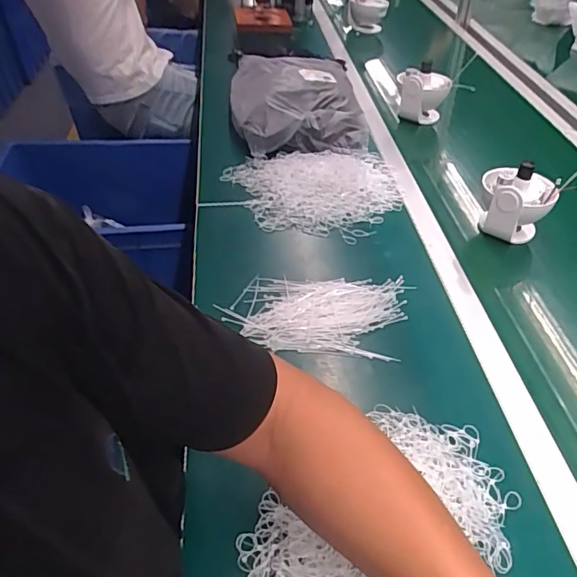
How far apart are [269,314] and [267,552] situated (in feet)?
0.984

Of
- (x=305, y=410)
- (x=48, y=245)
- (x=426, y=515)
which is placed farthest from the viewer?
(x=305, y=410)

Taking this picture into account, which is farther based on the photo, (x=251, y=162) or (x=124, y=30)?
(x=124, y=30)

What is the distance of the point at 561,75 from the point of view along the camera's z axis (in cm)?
163.7

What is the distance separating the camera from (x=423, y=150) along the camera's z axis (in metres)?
1.040

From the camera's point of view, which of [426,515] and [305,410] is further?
[305,410]

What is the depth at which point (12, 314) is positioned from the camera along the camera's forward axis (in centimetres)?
23.6

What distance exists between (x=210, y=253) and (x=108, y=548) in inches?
22.35

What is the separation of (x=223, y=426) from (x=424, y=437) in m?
0.240

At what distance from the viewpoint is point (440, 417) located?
1.710 feet

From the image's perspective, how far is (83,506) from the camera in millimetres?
261

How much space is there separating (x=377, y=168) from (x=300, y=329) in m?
0.428

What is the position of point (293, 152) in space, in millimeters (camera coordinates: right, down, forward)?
(16, -241, 947)

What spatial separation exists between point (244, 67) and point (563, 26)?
1324 mm

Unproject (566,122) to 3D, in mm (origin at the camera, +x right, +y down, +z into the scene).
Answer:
(650, -384, 1142)

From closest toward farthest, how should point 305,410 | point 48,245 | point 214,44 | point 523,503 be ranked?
point 48,245, point 305,410, point 523,503, point 214,44

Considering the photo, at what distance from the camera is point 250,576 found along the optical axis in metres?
0.406

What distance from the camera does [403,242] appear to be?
76.8 cm

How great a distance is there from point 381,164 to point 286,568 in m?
0.729

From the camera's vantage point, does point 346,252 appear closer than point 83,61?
Yes

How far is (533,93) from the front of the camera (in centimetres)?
129.9

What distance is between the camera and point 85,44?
1386 millimetres

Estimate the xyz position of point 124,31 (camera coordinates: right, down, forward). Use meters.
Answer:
(-0.396, -0.633, 1.397)
